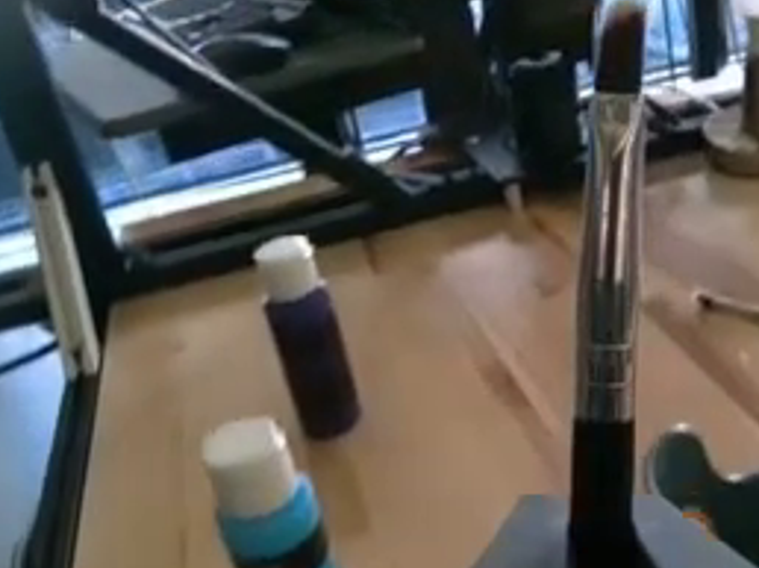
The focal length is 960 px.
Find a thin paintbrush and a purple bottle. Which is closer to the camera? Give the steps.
Thin paintbrush: at (601, 531), depth ≈ 9.6 cm
Purple bottle: at (301, 310), depth ≈ 45.7 cm
Comparison: 9.6 < 45.7
Closer to the camera: thin paintbrush
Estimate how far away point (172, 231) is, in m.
0.76
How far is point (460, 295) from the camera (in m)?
0.61
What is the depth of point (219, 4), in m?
1.24
